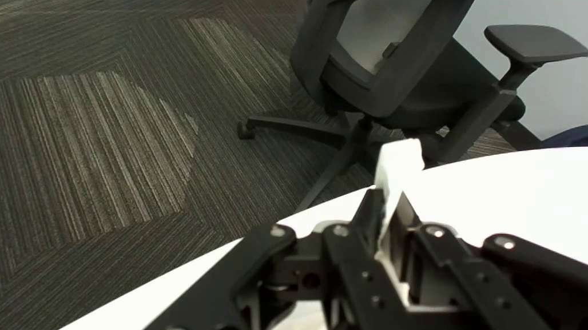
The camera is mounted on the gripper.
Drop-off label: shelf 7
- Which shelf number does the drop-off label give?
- The drop-off label gives shelf 7.
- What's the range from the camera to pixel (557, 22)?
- Depth: 1555mm.
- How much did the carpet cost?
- Can't tell from the photo.
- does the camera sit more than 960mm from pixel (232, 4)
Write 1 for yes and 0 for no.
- 1
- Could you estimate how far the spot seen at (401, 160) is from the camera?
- It's about 172mm away.
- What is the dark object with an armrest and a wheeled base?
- It is an office chair.
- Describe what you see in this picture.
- A black gripper holds something white over a white table, with a dark office chair on a patterned carpet beyond it.
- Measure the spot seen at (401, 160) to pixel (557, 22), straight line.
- It's about 1754mm.
